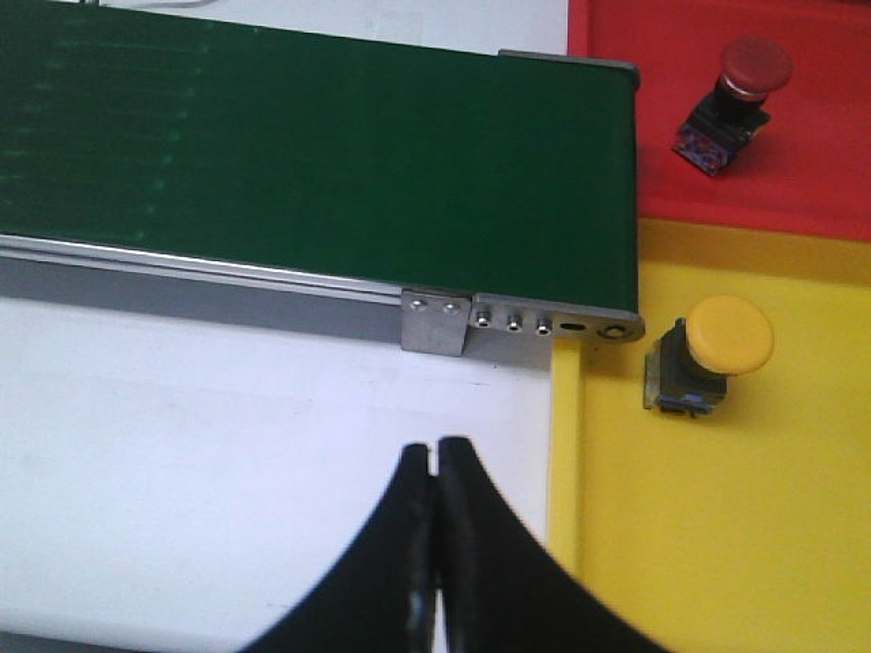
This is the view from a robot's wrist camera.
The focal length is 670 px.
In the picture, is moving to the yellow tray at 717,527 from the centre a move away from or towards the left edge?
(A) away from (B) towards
A
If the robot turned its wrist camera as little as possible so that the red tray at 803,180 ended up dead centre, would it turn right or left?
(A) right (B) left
A
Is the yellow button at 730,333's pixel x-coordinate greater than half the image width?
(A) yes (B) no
A
